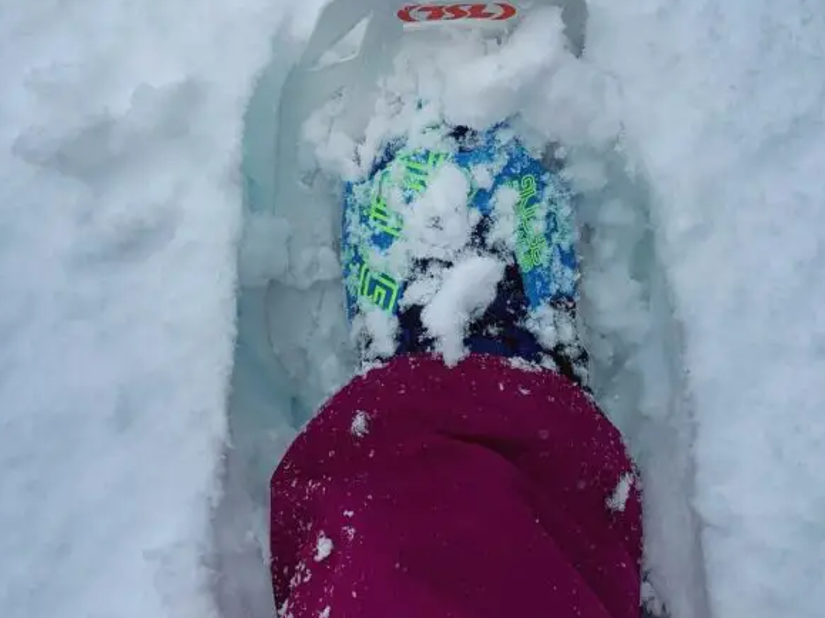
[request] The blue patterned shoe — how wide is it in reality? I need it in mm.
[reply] The blue patterned shoe: about 113 mm.
